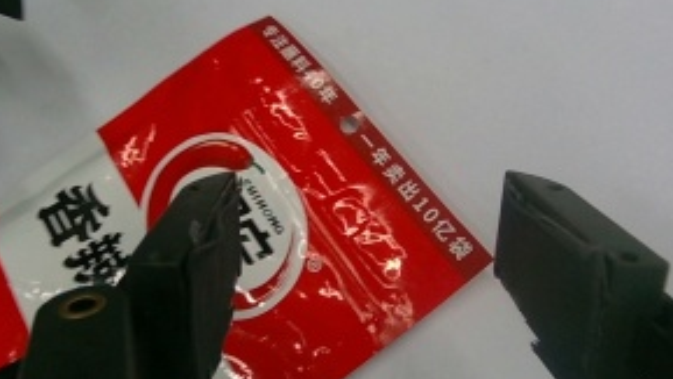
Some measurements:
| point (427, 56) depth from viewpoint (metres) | 0.228 |
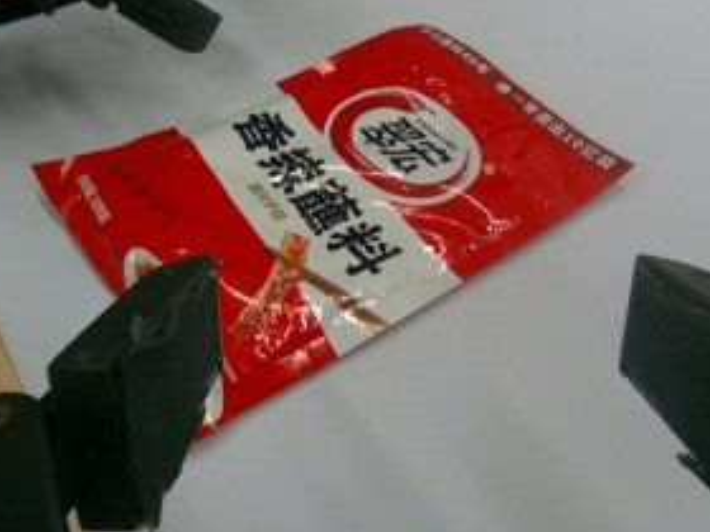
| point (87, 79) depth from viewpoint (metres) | 0.310 |
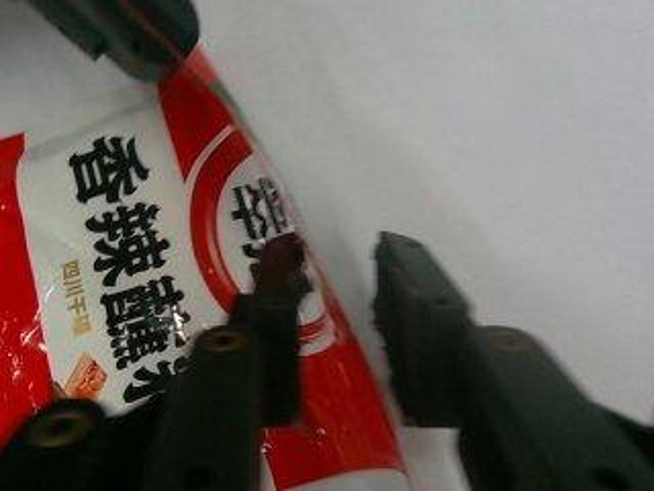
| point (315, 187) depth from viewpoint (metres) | 0.156 |
